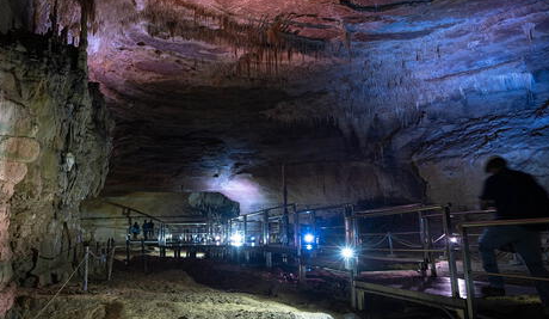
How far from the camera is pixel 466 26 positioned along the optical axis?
10.2m

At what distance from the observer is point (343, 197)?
792 inches

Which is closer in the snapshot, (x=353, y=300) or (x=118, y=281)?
(x=353, y=300)

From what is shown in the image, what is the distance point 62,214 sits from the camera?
982 cm

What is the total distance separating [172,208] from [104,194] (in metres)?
5.35

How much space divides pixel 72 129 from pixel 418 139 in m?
11.7

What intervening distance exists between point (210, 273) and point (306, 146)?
7770 mm

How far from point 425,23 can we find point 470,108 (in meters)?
5.55

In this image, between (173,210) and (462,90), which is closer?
(462,90)

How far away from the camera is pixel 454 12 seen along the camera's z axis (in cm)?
952

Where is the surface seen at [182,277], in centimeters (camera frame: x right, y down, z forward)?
(-228, 290, 1059)

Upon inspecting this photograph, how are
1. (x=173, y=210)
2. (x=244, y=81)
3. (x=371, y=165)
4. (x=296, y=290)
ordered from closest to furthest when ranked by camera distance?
(x=296, y=290) < (x=244, y=81) < (x=371, y=165) < (x=173, y=210)

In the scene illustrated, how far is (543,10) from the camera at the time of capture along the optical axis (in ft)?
31.2

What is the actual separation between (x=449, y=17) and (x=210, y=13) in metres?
5.42

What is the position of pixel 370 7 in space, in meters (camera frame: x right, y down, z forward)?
(2.09, -3.30, 9.23)

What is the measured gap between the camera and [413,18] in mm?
9699

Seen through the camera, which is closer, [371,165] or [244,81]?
[244,81]

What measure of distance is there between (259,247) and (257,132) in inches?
214

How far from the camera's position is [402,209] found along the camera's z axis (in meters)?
6.25

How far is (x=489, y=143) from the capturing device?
45.6 ft

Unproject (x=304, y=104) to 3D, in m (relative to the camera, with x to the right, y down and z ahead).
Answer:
(1.05, -1.93, 14.90)

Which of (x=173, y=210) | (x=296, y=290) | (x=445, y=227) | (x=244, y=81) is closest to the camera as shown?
(x=445, y=227)

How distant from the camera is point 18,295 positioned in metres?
7.47
